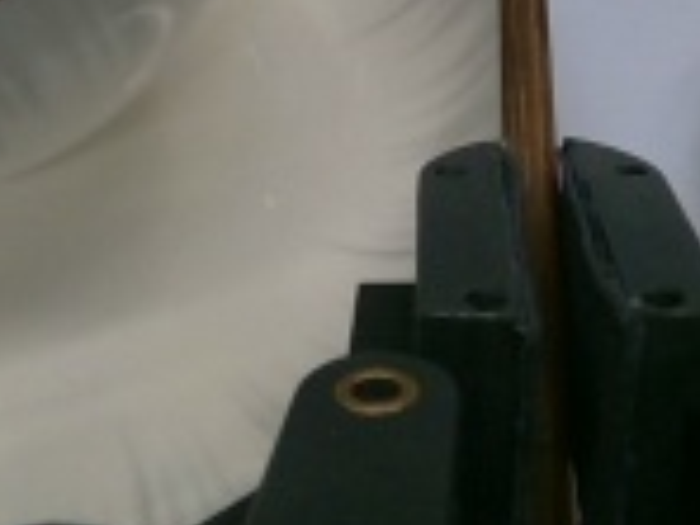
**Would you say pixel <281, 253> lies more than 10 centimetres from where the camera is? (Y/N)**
Y.

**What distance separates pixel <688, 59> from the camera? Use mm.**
194 millimetres.

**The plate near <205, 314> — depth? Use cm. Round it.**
17 centimetres.

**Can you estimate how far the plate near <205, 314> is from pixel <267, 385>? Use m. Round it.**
0.02 metres.

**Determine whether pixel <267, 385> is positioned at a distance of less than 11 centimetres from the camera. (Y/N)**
N.

